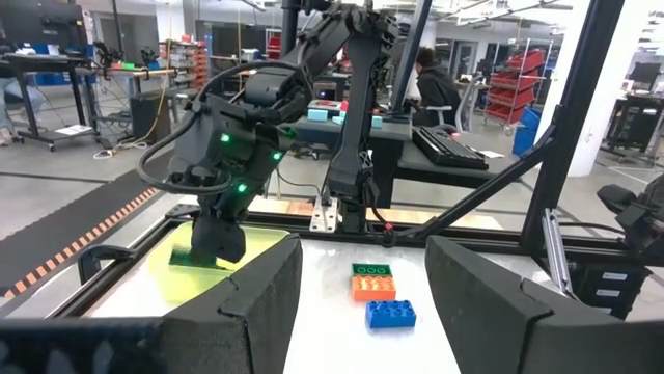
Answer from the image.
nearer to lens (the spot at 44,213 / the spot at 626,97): the spot at 44,213
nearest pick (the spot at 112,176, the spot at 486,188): the spot at 486,188
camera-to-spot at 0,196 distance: 2.42 m
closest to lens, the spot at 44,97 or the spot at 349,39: the spot at 349,39
